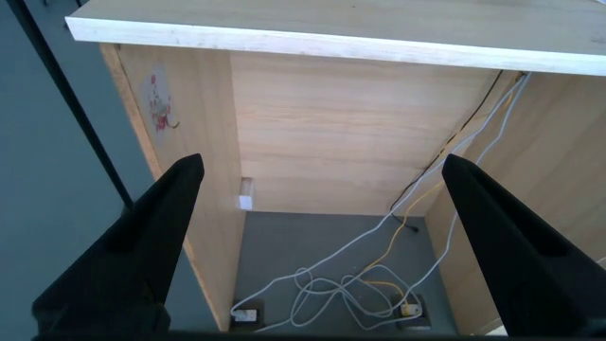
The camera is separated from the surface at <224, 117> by 77 cm.
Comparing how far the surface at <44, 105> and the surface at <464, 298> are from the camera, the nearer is the surface at <464, 298>.
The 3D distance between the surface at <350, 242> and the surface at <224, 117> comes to 70 cm.
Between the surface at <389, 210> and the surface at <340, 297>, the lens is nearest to the surface at <340, 297>.
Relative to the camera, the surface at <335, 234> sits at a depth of 124 cm.
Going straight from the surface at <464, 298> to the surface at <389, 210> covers 40 cm.
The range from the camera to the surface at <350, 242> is 122 cm.
